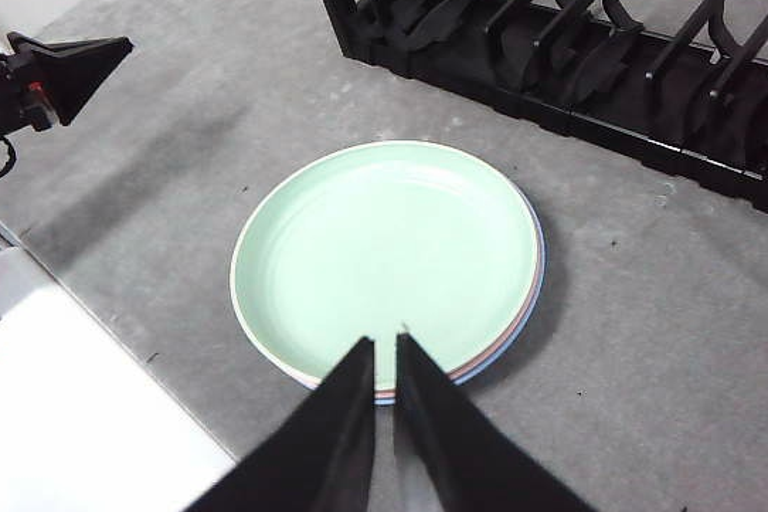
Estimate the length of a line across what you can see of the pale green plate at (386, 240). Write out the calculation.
Real size ≈ 20.5 cm
Opposite edges: (236, 307), (540, 229)
Apparent size = √((540 − 236)² + (307 − 229)²) = 314 px
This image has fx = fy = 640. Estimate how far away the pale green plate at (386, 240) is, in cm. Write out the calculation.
Depth = focal length × real size / apparent size = 640 × 20.5 / 314 = 41.8 cm
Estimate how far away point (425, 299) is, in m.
0.42
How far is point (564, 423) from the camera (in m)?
0.36
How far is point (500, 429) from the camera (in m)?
0.36
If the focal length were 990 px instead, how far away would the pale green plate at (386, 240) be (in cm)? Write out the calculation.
Depth = focal length × real size / apparent size = 990 × 20.5 / 314 = 64.6 cm
